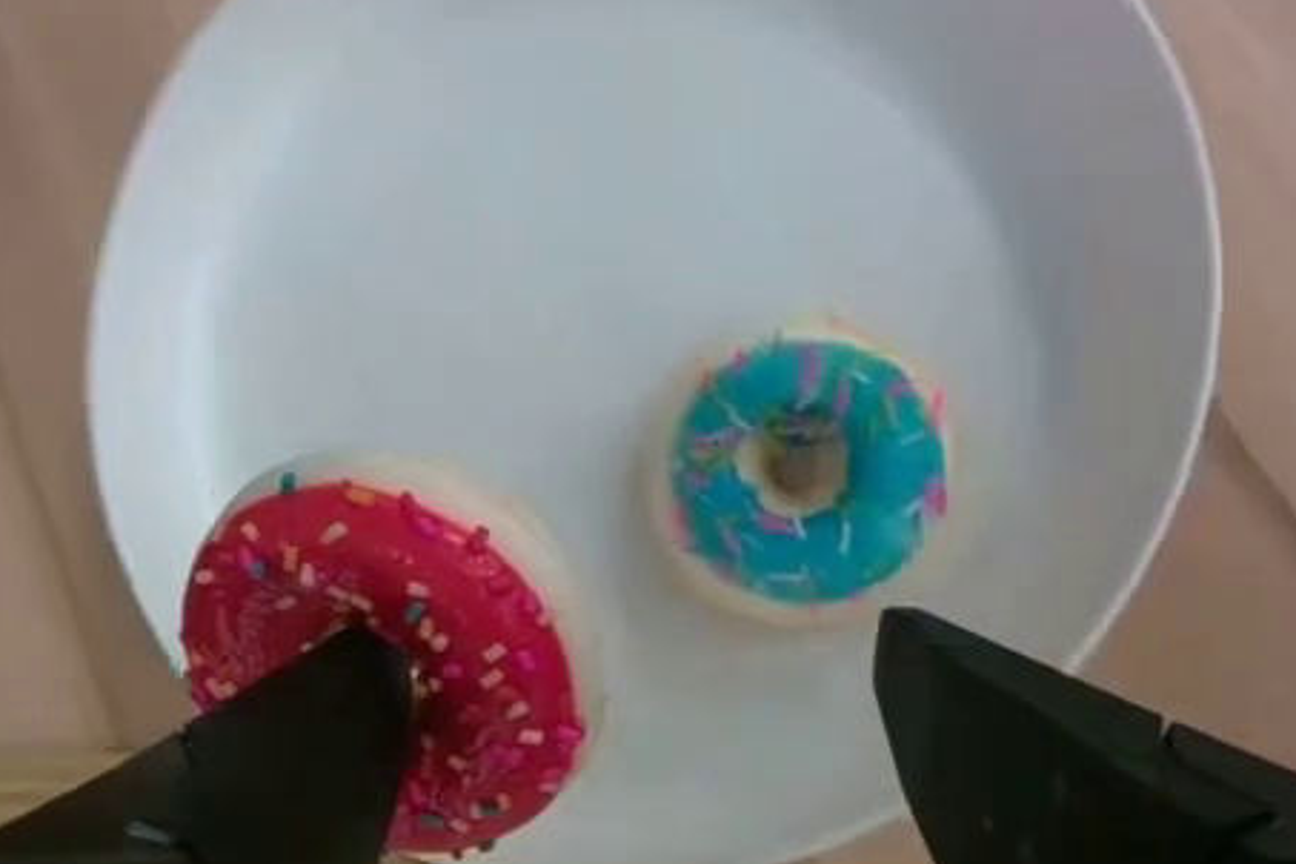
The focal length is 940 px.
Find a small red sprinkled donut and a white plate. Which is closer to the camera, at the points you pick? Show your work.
Small red sprinkled donut: pixel (487, 645), depth: about 9.4 cm
White plate: pixel (524, 167), depth: about 18.6 cm
Compare the depths: 9.4 < 18.6
Closer: small red sprinkled donut
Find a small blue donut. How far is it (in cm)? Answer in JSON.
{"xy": [811, 470], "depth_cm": 15.0}
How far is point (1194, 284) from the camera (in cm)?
13.6
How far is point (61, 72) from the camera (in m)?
0.226
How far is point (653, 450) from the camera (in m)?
0.167
